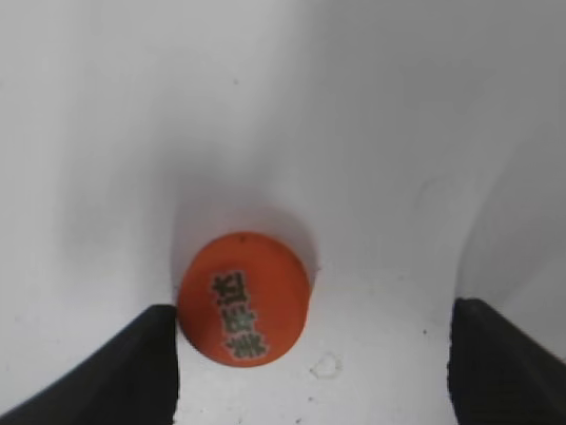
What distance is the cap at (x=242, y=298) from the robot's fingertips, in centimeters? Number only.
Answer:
2.3
